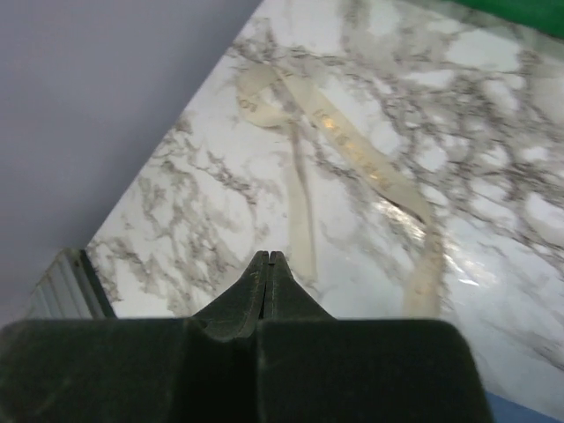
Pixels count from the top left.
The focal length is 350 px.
What distance is the point at 377,279 from the camera at?
A) 28 centimeters
B) 121 centimeters
C) 58 centimeters
D) 13 centimeters
A
How far away does the point at 291,81 sit from the point where this was shot?
A) 37 centimeters
B) 59 centimeters
A
Tell me which of the point at 442,207 and the point at 180,212 is more distant from the lens.
A) the point at 442,207
B) the point at 180,212
B
What distance is the point at 286,174 from the camera at?
A) 58 centimeters
B) 21 centimeters
C) 35 centimeters
C
